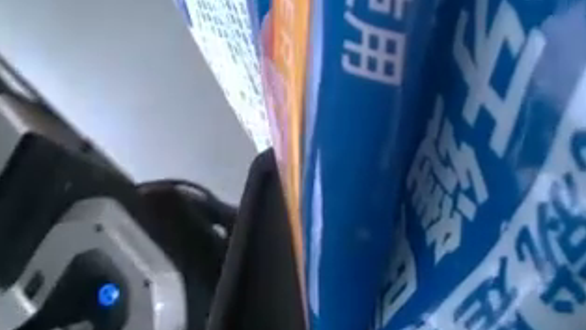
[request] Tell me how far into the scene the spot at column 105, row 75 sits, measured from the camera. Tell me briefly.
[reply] Roughly 5.5 ft from the viewpoint.
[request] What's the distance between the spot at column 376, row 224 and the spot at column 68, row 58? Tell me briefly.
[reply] Around 6.1 ft, point to point.
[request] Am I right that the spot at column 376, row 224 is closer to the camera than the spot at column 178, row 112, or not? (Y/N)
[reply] Y.
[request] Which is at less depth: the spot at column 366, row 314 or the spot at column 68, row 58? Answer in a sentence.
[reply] The spot at column 366, row 314 is closer to the camera.
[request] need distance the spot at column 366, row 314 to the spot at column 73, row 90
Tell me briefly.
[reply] Estimated: 6.0 ft.
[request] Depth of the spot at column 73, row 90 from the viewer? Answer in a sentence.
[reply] The depth is 5.8 ft.
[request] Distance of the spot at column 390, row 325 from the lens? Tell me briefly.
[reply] About 0.2 ft from the camera.
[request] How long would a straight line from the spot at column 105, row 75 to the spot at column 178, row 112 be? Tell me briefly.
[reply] Roughly 0.9 ft in a straight line.
